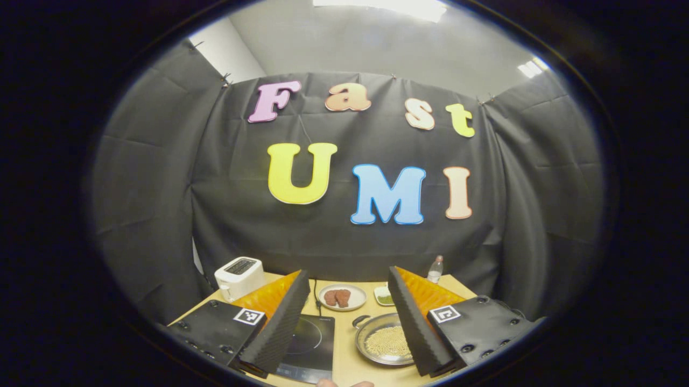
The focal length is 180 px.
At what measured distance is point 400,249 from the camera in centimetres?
81.2

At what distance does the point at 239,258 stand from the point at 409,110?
129.0cm

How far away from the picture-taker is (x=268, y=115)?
84.9 cm

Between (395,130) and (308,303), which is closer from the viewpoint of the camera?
(308,303)

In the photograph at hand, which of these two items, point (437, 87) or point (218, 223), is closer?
point (218, 223)

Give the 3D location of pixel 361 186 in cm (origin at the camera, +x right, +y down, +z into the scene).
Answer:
(7.9, -5.4, 81.4)

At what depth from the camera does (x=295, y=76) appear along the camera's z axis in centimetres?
89.3

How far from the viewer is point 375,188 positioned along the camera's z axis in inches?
32.01

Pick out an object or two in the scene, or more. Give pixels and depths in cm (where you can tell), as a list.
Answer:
- toaster (238, 275): 48.8 cm
- pot (385, 344)
- cooktop (307, 344)

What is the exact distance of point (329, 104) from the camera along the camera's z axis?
88.0cm

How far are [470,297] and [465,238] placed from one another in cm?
41.4

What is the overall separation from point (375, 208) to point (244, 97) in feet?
3.81

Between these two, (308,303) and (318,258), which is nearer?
(308,303)

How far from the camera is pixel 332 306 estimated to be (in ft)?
1.88

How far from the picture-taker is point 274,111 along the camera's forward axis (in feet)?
2.79

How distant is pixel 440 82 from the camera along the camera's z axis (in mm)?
1162

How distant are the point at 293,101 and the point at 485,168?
4.204 ft

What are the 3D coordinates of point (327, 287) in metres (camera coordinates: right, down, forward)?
(-0.082, 0.492, 0.710)
